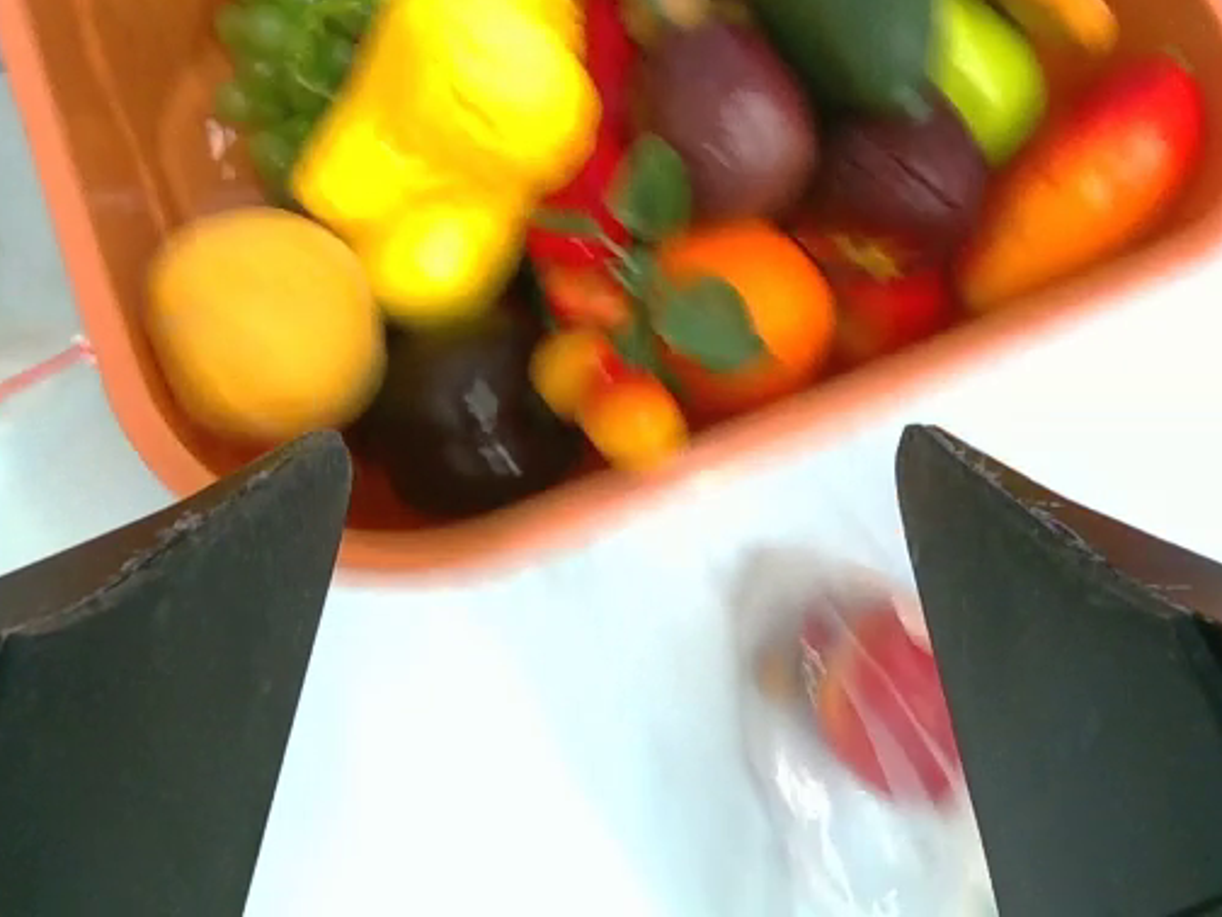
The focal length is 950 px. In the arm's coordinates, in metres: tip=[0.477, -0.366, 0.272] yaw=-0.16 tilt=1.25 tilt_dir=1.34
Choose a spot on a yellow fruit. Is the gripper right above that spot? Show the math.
Yellow fruit: pixel (265, 316)
Going straight down, the gripper lands at: (544, 532)
Gap right in the picture: about -0.070 m
Gap up in the picture: about 0.051 m
Picture right, in the arm's axes = (cos(yaw), sin(yaw)) = (cos(-0.16), sin(-0.16)) = (0.987, -0.159)
Picture up, in the arm's axes = (-sin(yaw), cos(yaw)) = (0.159, 0.987)
Move = gap right * picture right + gap up * picture up = -0.070 * (0.987, -0.159) + 0.051 * (0.159, 0.987) = (-0.061, 0.061) m
Target = tip + move = (0.477, -0.366) + (-0.061, 0.061) = (0.416, -0.305) m
Length of the move = sqrt((-0.061)^2 + 0.061^2) = 0.086 m
Lined up (within 0.02 m)? 0.086 >= 0.02, so no
